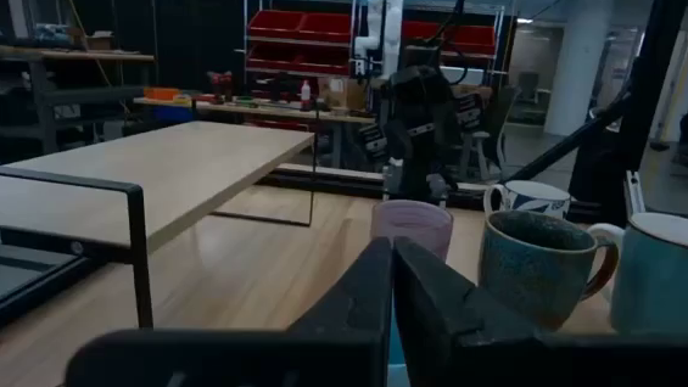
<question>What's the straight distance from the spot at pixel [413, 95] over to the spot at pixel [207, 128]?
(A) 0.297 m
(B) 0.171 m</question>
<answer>(A) 0.297 m</answer>
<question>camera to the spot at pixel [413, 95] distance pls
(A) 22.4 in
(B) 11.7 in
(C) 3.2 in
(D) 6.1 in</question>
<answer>(A) 22.4 in</answer>
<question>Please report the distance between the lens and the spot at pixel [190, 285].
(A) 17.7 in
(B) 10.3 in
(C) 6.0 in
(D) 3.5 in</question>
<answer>(A) 17.7 in</answer>
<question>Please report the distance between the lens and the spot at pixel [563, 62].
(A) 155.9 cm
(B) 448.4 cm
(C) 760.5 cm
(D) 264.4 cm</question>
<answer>(B) 448.4 cm</answer>
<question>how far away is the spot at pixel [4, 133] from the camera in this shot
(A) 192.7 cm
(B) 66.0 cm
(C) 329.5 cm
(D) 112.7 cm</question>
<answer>(C) 329.5 cm</answer>
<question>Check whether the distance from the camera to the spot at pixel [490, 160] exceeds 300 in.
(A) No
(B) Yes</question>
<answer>(A) No</answer>
